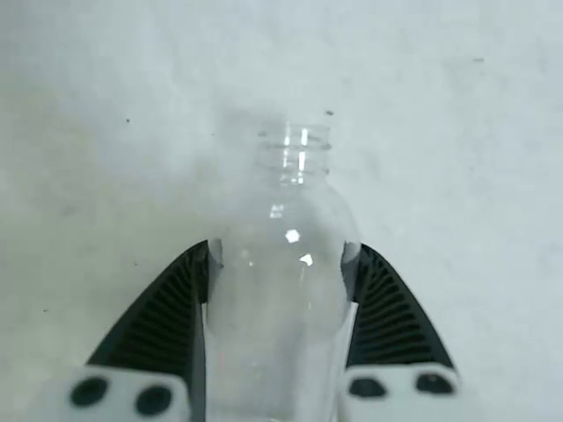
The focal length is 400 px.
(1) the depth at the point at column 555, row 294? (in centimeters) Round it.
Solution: The point at column 555, row 294 sits about 14 cm away.
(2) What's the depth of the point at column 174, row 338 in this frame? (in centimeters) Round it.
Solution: 9 cm or so.
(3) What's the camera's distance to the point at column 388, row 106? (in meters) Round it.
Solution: Approximately 0.13 m.
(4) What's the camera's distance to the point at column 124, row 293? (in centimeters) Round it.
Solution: Around 14 cm.
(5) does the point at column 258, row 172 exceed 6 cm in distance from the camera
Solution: yes
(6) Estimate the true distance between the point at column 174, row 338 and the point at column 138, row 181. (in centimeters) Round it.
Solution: Straight line: 6 cm.
